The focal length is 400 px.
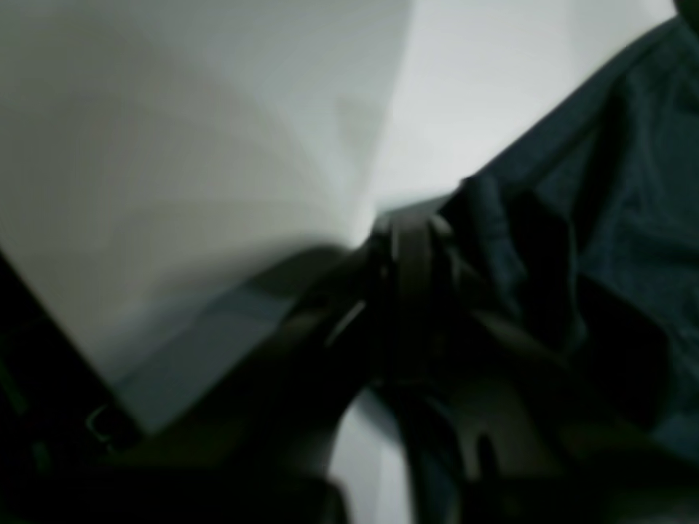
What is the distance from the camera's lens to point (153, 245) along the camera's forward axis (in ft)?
0.363

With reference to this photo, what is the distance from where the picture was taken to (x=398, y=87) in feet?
0.484

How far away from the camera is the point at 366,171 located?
13.6 centimetres

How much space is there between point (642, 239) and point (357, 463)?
16.2cm

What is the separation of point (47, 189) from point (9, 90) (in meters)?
0.027

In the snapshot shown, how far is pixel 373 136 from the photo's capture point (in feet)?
0.458

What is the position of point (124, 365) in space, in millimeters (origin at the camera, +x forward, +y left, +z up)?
(102, 53, -25)

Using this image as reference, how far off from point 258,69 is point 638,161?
0.604 ft

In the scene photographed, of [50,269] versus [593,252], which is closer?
[50,269]

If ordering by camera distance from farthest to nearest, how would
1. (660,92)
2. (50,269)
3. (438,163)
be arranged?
(660,92) → (438,163) → (50,269)

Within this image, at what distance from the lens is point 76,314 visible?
102 millimetres

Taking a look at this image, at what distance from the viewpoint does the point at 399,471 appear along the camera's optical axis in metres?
0.117

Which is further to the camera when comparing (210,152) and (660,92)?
(660,92)

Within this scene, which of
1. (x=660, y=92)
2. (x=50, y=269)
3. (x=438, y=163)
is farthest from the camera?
(x=660, y=92)

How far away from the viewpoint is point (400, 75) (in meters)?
0.149

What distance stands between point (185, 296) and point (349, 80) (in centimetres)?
9.0

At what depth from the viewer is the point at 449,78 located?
15.7 centimetres

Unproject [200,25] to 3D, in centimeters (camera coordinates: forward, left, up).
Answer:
(12.8, 4.5, 7.2)

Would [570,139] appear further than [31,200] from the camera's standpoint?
Yes

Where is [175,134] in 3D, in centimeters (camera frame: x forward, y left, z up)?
(11.8, 4.8, 3.6)

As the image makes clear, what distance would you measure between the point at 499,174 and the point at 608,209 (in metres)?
0.056

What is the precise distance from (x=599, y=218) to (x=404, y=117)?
0.316 feet

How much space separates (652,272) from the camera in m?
0.171
